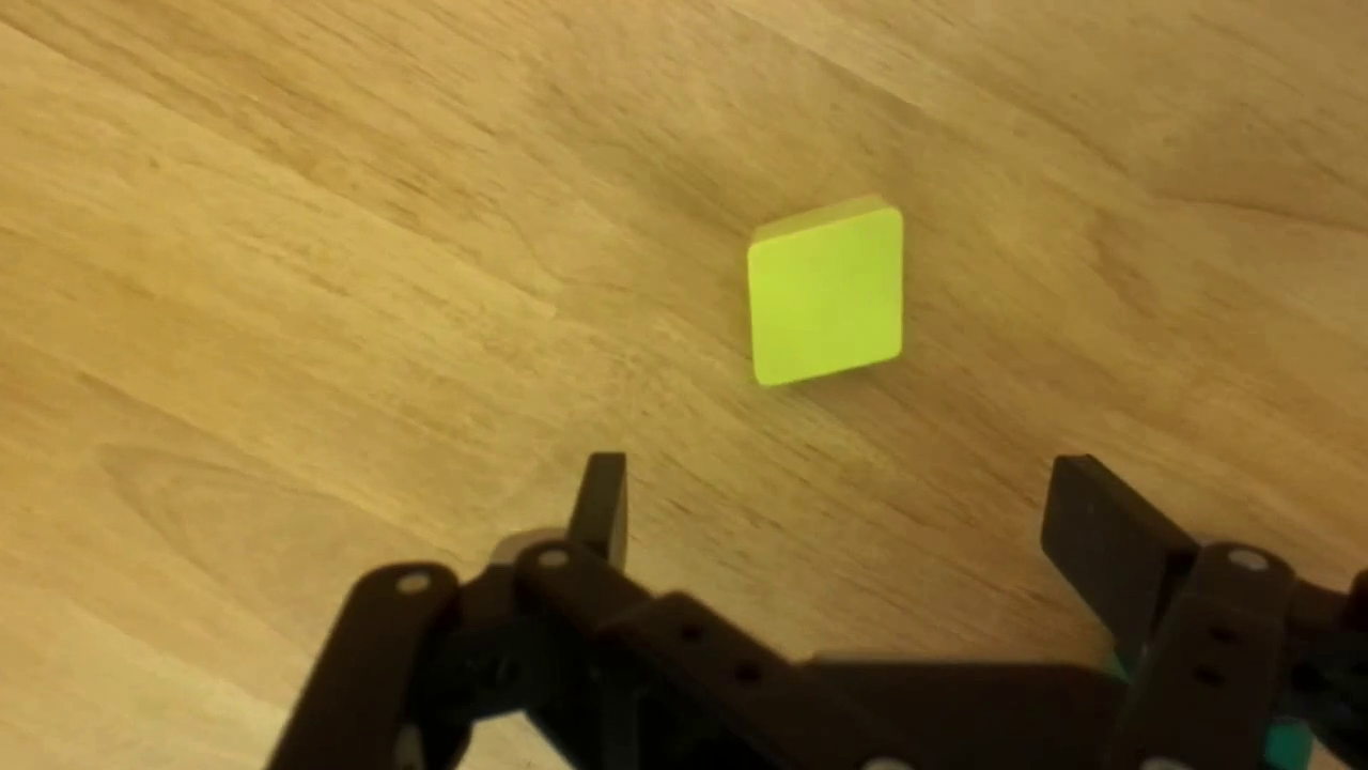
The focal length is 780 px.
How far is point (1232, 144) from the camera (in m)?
0.163
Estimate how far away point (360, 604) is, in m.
0.103
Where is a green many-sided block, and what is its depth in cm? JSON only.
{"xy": [824, 258], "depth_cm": 14.7}
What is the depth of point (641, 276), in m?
0.186
